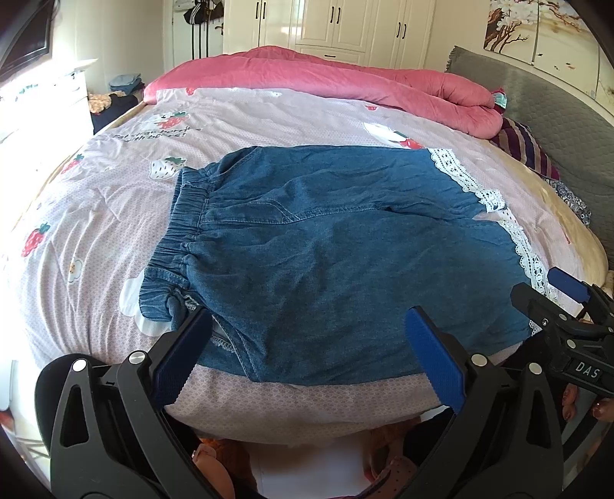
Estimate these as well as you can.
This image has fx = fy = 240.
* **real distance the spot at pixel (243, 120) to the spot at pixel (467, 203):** 49 centimetres
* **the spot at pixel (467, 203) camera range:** 33 centimetres
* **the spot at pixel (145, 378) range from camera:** 5 centimetres
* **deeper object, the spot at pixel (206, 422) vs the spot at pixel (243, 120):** The spot at pixel (243, 120)
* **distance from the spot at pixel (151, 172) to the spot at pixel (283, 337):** 33 centimetres
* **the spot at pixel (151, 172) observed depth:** 31 centimetres
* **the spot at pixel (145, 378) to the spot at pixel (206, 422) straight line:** 14 centimetres
